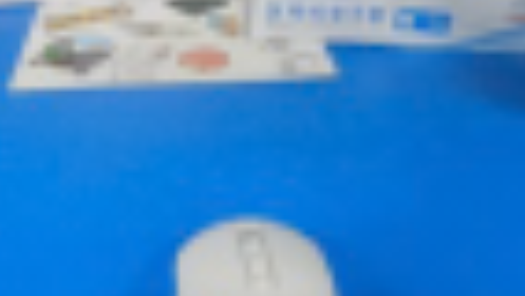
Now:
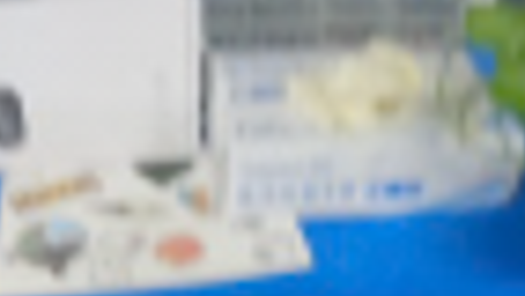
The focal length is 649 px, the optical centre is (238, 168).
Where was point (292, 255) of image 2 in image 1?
[317, 67]
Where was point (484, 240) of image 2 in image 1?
[515, 80]
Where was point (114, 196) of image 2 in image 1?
[145, 19]
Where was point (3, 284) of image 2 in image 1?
[25, 82]
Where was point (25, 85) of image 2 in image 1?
out of view
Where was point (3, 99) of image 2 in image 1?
out of view
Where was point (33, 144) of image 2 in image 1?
out of view
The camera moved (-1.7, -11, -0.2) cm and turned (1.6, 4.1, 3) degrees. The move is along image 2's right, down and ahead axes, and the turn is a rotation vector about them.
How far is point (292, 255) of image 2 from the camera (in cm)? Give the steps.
Match in image 1: (317, 67)
Lens distortion: small
With the camera's turn undone = (317, 67) rotated by (-1.6, -4.1, -3) degrees = (265, 83)
Disparity in y = 83 - 255 = -172 px
Pixels from centre = 83 - 168 = -85 px
Depth = (focal length · move down - pixels from centre · move ahead) / disparity = (649 · (-11) - (-85) · (-0.2)) / (-172) = (-7139 - 17) / (-172) = -7156 / (-172) = 41.6 cm
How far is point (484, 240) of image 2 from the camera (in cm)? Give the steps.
Match in image 1: (515, 80)
Lens distortion: too large to triangulate
Estimated depth ≈ 43.7 cm
